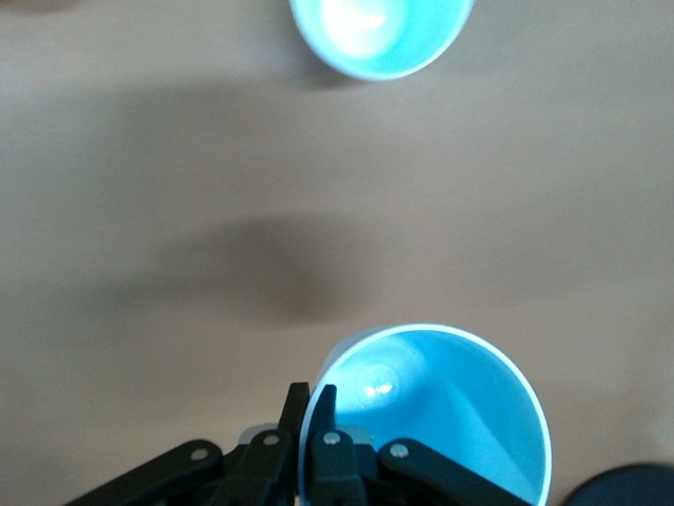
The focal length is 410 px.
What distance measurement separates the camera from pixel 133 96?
262mm

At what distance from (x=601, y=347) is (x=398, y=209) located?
0.742 feet

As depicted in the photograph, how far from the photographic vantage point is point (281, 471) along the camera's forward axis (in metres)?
0.10

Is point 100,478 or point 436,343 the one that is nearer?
point 436,343

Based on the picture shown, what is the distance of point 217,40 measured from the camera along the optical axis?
0.827ft

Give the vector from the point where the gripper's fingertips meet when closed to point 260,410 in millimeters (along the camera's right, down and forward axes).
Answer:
(-60, 80, 201)

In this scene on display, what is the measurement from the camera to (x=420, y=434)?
0.19 meters

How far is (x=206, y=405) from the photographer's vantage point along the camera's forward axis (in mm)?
360

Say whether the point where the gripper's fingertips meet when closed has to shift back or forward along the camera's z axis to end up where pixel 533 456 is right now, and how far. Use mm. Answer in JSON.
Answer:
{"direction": "back", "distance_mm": 20}

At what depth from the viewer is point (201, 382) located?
0.35 metres

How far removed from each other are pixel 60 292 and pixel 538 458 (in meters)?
0.34

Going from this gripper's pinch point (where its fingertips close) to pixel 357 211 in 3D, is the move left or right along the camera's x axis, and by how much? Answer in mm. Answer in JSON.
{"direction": "right", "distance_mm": 24}

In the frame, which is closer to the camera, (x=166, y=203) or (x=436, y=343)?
(x=436, y=343)

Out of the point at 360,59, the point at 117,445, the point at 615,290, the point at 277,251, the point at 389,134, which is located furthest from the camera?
the point at 117,445

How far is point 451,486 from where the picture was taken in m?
0.09

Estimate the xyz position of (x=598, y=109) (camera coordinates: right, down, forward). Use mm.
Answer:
(178, -100, 278)

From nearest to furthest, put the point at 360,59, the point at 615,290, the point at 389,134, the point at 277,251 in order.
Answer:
the point at 360,59 → the point at 389,134 → the point at 277,251 → the point at 615,290

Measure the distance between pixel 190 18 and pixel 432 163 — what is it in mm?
181

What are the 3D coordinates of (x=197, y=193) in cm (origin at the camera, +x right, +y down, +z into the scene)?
(-10.1, -4.3, 28.8)

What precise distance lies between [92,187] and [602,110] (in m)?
0.36

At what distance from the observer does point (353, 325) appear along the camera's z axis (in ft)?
1.10

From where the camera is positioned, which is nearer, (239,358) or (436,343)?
(436,343)

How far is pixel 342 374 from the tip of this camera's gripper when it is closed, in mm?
43

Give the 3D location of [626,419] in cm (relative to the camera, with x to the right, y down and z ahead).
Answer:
(27.5, 15.8, 38.8)

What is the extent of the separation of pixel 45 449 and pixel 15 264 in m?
0.18

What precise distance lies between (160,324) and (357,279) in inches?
6.40

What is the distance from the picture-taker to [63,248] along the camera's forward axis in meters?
0.30
